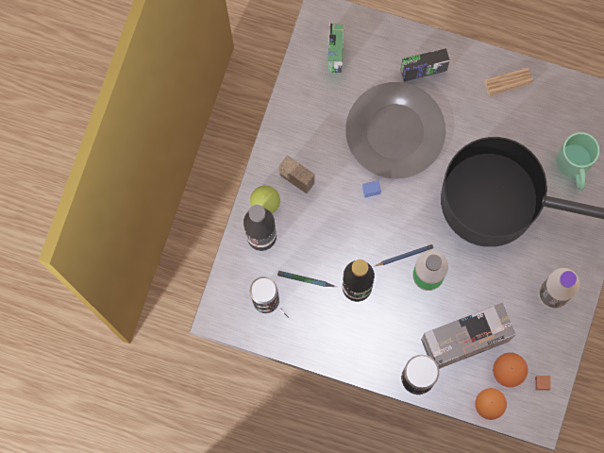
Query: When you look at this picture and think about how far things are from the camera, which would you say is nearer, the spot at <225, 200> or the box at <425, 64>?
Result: The box at <425, 64>
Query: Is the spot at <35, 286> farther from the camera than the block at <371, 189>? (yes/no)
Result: Yes
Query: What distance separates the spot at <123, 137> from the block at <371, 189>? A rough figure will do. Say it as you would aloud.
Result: Fifty-two centimetres
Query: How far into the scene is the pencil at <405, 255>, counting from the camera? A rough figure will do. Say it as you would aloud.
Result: Three hundred one centimetres
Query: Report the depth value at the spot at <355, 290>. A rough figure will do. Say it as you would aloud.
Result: Two hundred eighty-six centimetres
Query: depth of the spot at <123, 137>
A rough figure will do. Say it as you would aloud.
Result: Two hundred seventy-nine centimetres
